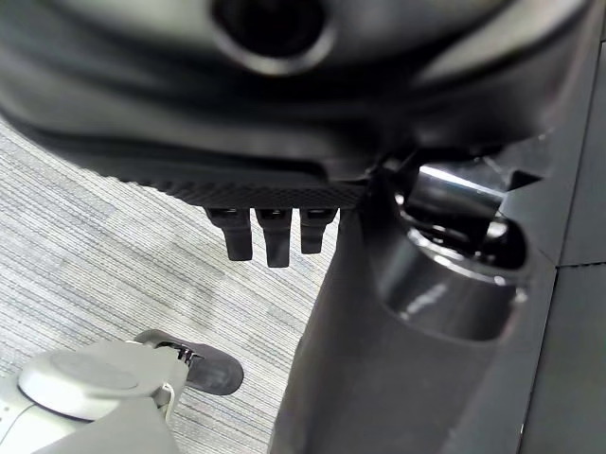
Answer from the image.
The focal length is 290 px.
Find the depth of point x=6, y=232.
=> Maybe 16.9 in.
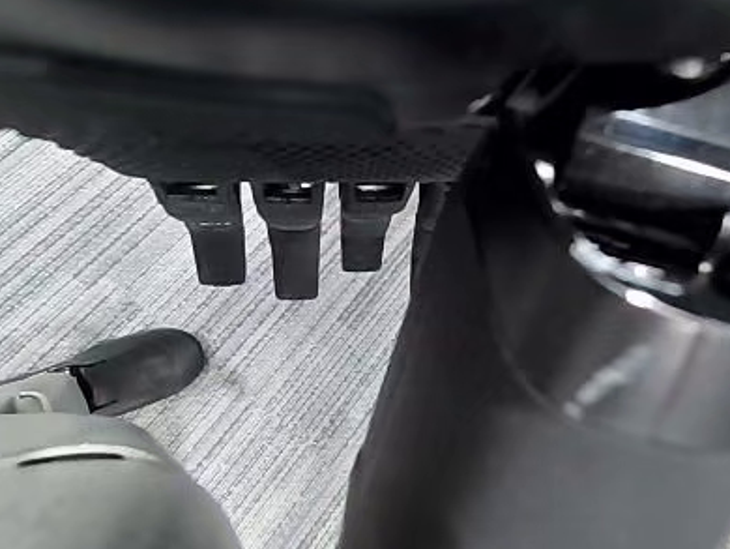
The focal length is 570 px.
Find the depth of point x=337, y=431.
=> Maybe 26.2 in.
